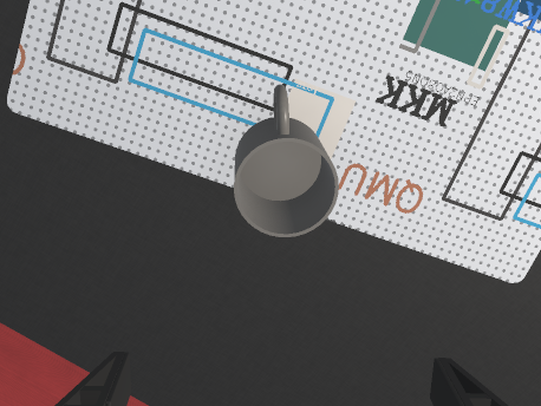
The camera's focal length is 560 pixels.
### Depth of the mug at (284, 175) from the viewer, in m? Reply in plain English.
0.543 m or so.

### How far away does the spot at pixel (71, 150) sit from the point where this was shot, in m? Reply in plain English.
Maybe 0.531 m.

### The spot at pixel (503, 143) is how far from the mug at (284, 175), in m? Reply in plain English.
About 0.212 m apart.

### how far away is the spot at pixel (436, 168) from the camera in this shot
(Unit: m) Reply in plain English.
Close to 0.553 m.

